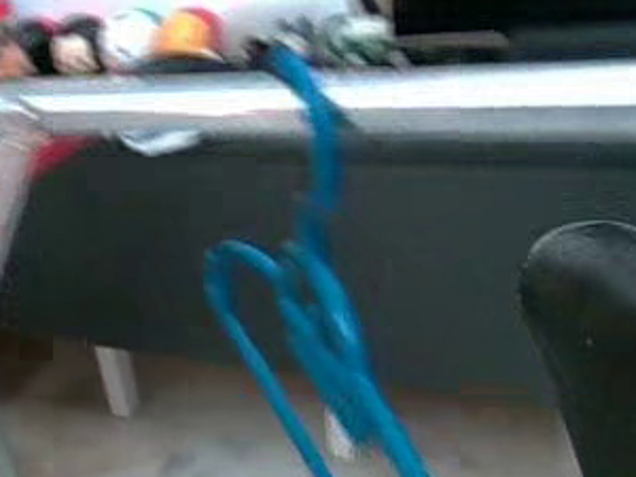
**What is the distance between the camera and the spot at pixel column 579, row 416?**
Around 9.7 centimetres

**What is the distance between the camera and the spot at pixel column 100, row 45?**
Around 138.2 centimetres

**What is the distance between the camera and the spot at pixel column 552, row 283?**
Around 9.8 centimetres

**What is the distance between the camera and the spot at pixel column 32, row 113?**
Around 35.7 centimetres

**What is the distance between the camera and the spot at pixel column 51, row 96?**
Around 35.4 centimetres

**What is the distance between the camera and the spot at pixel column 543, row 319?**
Around 10.2 centimetres

